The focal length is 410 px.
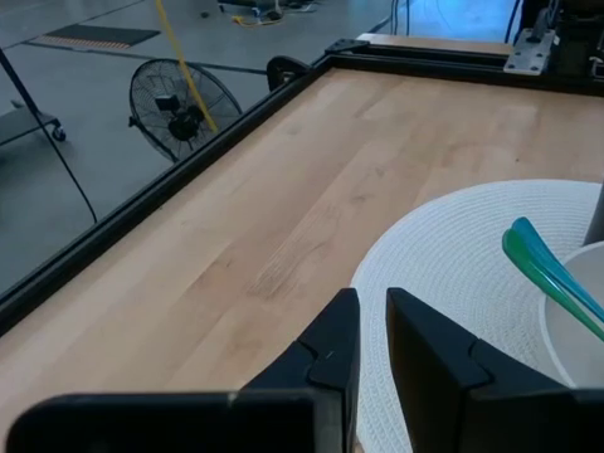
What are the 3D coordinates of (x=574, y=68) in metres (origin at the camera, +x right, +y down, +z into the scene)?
(0.374, -0.217, 0.532)

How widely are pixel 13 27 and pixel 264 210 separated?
5.636 metres

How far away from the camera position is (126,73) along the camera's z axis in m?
3.412

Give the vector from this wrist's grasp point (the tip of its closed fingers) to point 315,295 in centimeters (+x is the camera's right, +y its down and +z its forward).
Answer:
(-0.7, 3.6, 22.6)

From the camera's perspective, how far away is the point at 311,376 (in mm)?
62

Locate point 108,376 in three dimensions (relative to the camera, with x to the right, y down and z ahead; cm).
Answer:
(-14.0, 11.0, 30.4)

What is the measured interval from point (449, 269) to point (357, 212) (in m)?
0.112

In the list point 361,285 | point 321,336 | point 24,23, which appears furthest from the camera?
point 24,23

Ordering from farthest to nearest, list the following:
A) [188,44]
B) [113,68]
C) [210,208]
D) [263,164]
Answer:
[188,44]
[113,68]
[263,164]
[210,208]

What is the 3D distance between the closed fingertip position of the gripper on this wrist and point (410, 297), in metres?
0.014

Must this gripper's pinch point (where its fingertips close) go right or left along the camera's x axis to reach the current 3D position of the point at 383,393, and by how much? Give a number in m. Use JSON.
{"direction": "right", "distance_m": 0.035}

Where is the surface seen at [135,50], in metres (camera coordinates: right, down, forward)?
(-1.526, -1.614, 3.858)

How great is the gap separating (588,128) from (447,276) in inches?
11.99

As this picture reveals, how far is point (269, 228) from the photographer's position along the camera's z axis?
405mm

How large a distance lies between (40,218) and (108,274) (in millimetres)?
1924

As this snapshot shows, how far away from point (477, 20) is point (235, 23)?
2328mm

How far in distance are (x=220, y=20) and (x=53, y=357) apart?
4584mm

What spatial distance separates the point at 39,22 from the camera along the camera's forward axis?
4741mm

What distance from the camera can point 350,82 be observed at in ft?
2.112

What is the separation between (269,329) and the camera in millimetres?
316

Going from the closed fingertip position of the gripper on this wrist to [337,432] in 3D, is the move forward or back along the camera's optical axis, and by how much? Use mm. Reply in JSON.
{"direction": "back", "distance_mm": 57}

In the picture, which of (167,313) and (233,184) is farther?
(233,184)

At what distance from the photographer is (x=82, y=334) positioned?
0.338m

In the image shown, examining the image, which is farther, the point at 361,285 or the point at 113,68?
the point at 113,68

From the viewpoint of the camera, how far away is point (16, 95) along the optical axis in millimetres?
3227

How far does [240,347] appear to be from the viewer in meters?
0.307

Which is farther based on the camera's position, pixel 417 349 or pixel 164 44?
pixel 164 44
